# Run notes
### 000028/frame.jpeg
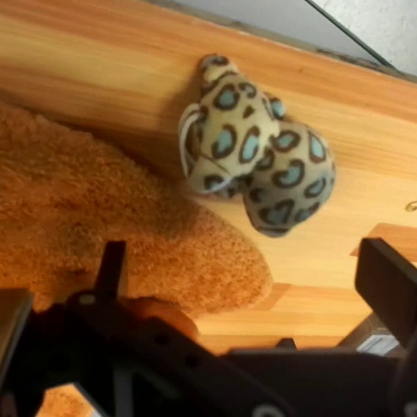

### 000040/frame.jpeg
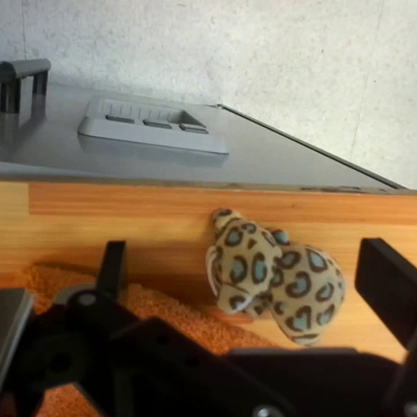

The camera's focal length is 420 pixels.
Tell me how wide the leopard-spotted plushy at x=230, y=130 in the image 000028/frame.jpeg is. Maybe 6.2 cm.
